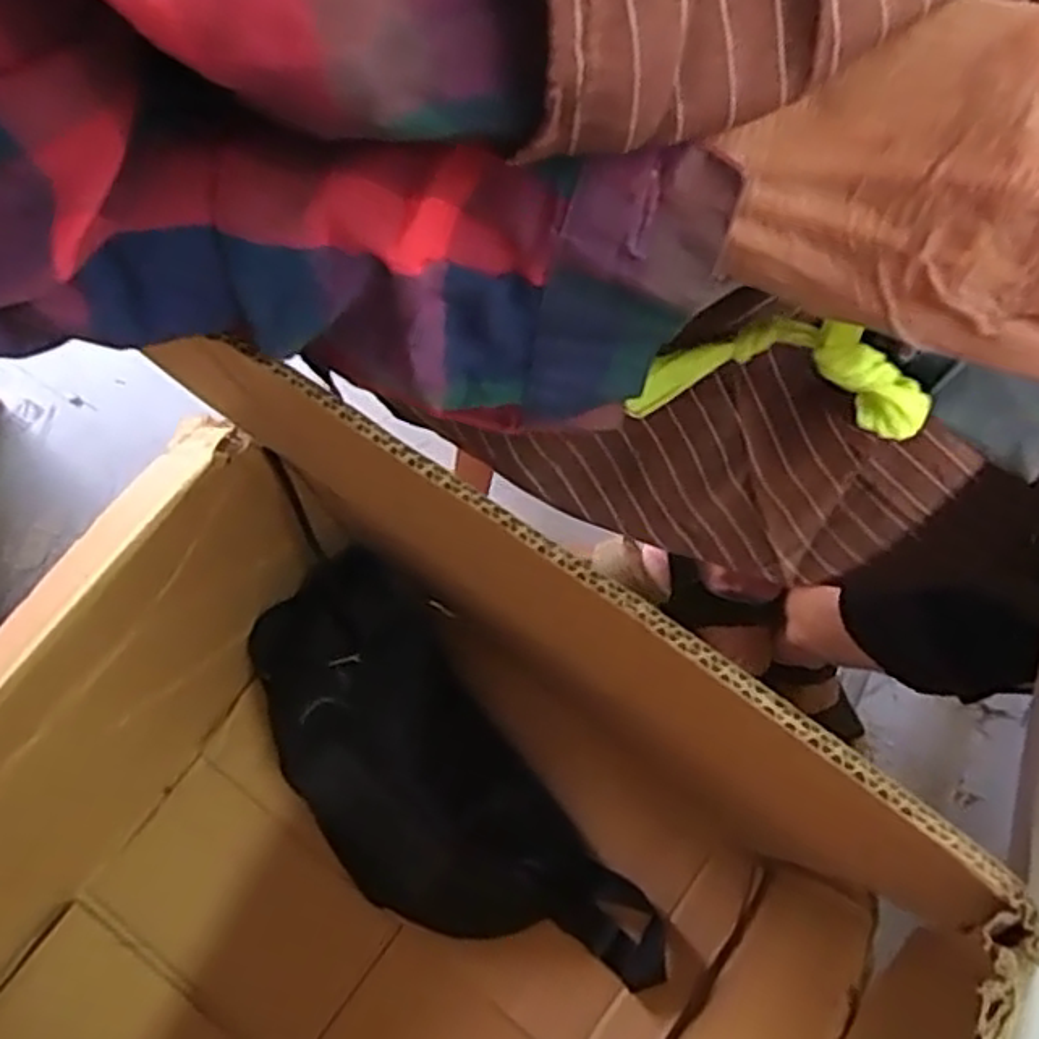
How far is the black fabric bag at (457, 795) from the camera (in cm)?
65.9
